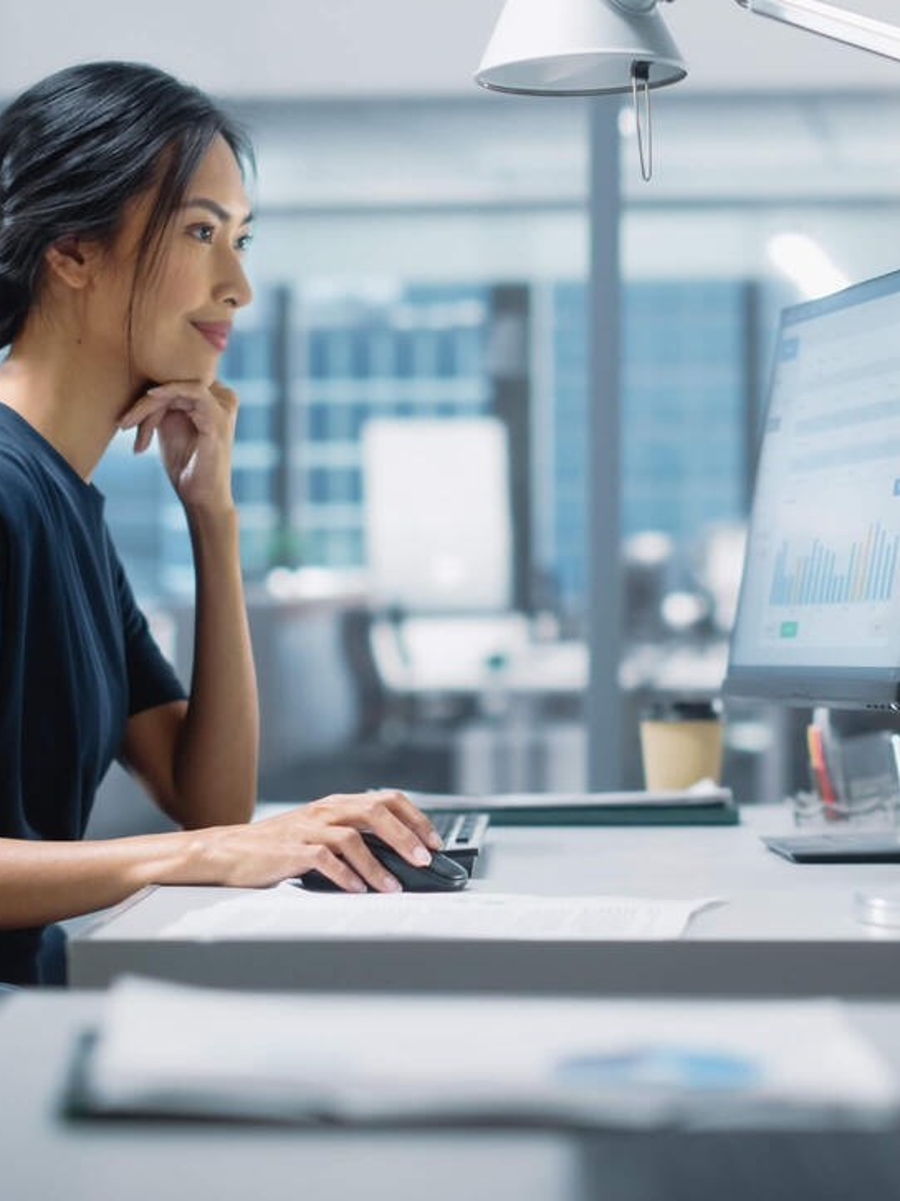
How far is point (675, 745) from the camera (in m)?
2.22
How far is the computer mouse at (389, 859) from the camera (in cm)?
139.4
